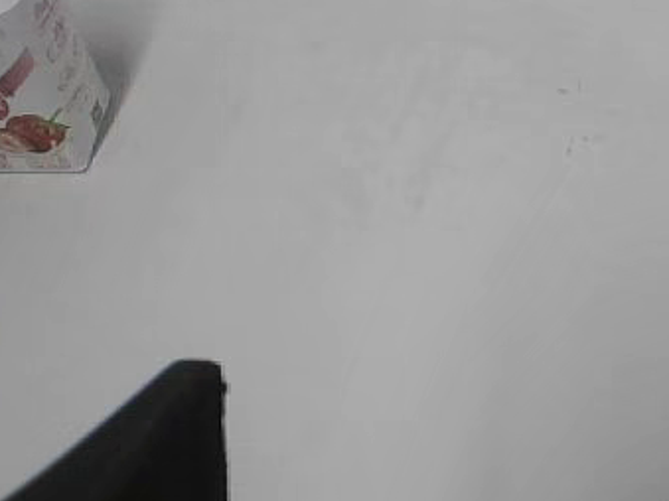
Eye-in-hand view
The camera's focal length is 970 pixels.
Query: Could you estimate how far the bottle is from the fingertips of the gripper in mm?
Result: 340 mm
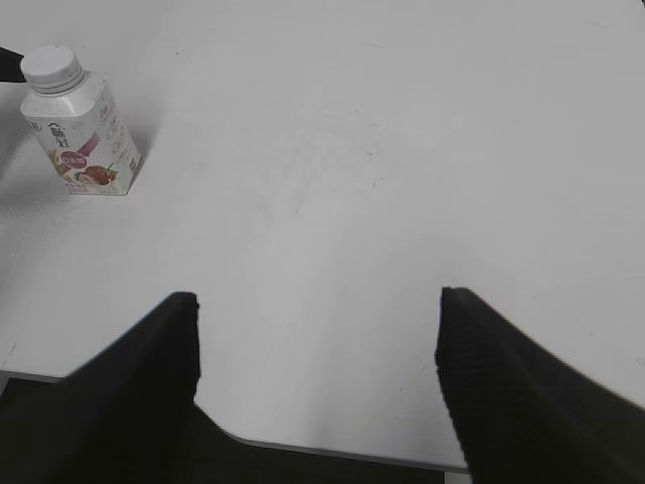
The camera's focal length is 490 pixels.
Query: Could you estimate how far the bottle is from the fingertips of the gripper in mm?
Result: 337 mm
